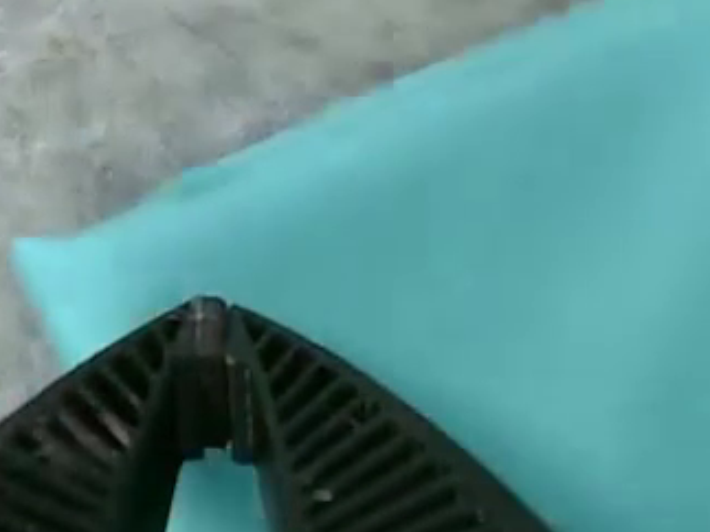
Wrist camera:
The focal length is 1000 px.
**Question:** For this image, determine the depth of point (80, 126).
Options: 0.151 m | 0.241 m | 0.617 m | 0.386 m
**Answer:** 0.151 m

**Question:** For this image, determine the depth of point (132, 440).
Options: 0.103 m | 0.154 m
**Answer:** 0.103 m

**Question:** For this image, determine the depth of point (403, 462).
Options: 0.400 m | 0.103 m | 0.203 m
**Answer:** 0.103 m

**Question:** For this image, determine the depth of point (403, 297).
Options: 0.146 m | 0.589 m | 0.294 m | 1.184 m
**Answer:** 0.146 m

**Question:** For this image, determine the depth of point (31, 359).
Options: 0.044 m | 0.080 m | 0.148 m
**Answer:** 0.148 m

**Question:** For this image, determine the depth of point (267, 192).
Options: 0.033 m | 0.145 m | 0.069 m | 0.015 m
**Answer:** 0.145 m

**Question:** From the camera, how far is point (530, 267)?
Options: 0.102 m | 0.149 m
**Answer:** 0.149 m

